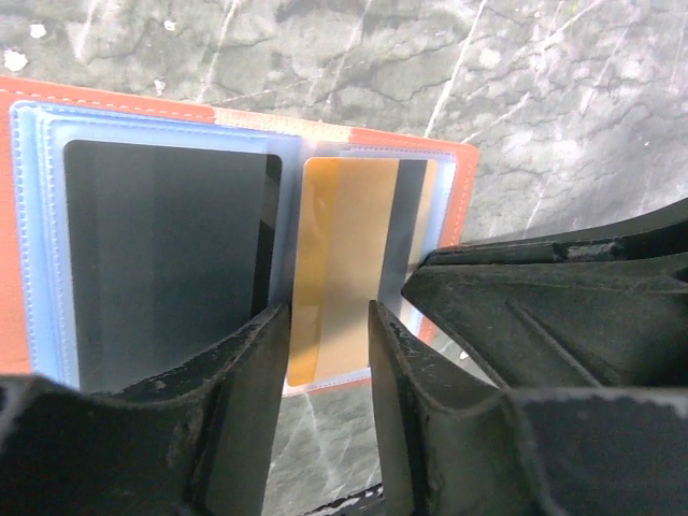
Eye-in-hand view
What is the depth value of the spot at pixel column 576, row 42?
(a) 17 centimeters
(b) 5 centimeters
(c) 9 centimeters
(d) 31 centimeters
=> a
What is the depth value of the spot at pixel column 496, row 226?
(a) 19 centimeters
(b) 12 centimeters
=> a
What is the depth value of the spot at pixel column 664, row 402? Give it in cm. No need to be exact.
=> 3 centimeters.
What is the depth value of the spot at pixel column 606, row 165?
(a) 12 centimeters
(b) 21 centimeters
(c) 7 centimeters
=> b
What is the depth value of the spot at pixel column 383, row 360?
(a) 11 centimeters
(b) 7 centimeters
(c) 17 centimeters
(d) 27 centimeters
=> a
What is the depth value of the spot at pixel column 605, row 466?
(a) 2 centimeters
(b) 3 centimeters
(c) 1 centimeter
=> b
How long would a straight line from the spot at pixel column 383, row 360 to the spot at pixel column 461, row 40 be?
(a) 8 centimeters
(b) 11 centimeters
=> b
